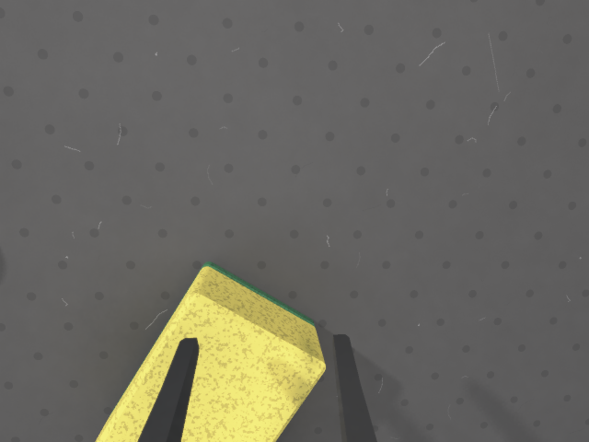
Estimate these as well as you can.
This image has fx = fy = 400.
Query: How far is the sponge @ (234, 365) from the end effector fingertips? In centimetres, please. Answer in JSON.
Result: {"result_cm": 3.3}
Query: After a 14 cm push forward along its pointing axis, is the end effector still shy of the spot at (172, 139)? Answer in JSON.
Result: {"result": false}
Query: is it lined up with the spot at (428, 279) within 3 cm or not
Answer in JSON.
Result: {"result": false}
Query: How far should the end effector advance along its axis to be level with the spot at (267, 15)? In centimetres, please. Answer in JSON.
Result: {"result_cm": 9.7}
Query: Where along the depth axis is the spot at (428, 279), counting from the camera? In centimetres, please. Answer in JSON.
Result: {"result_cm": 18.7}
